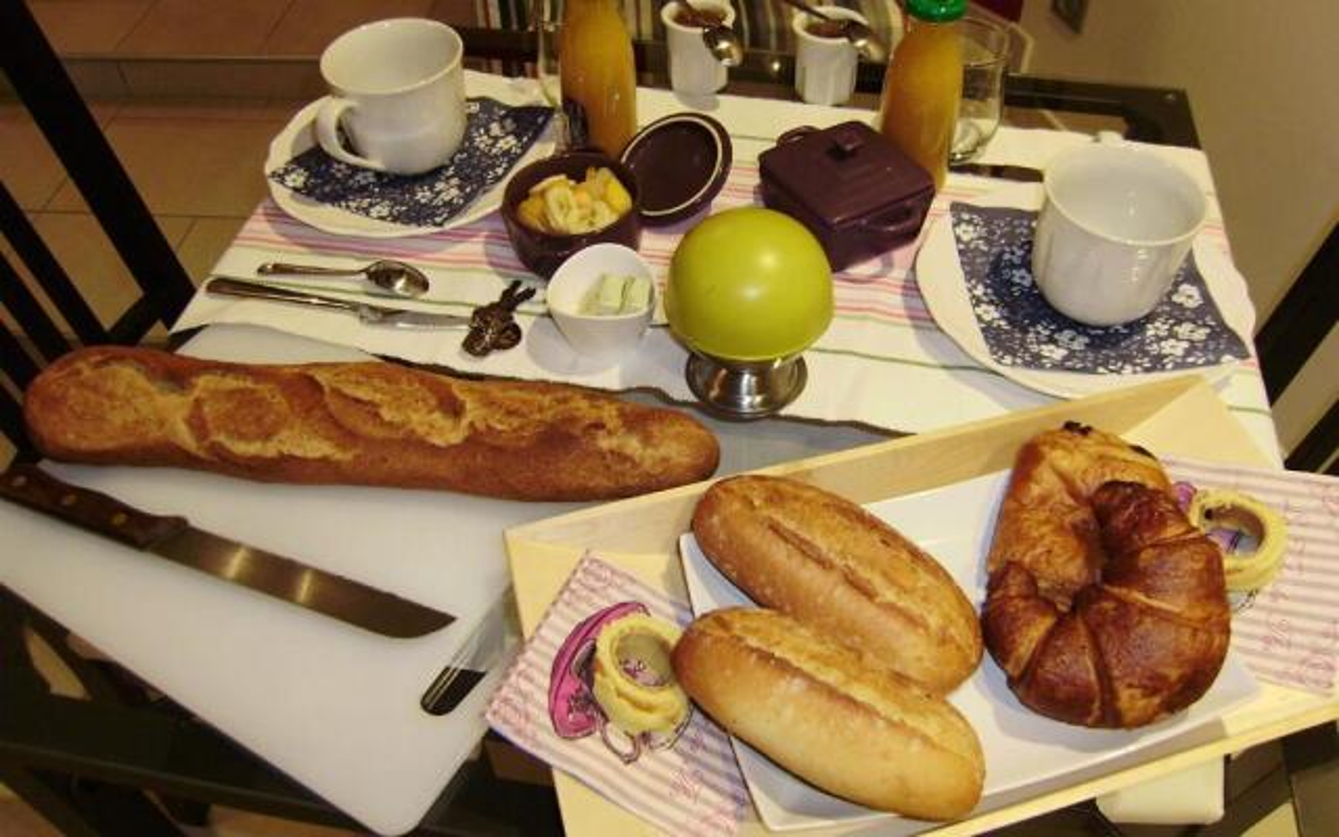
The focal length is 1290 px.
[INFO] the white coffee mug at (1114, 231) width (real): 12.2 centimeters.
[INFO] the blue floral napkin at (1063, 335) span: 20.6 centimeters.
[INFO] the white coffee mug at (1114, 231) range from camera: 89.2 centimeters.
